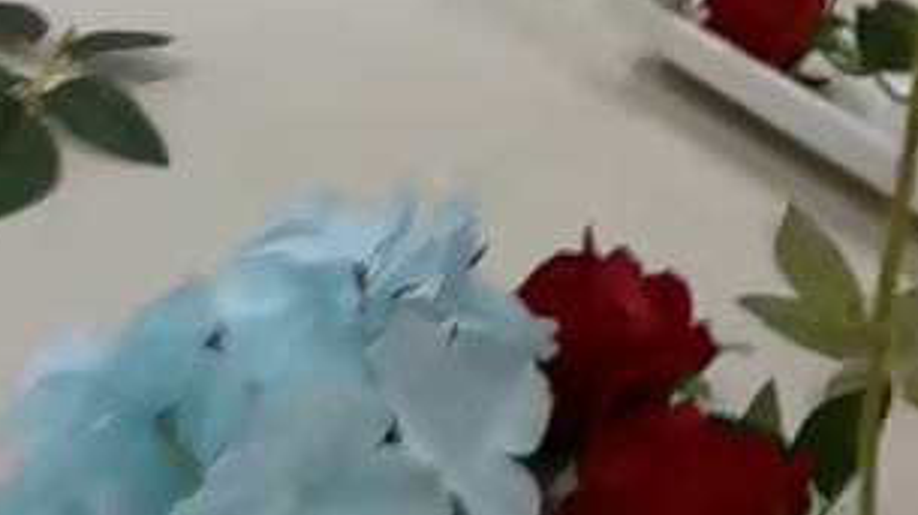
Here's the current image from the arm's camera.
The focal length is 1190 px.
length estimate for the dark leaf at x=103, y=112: 5 cm
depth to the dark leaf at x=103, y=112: 48 cm
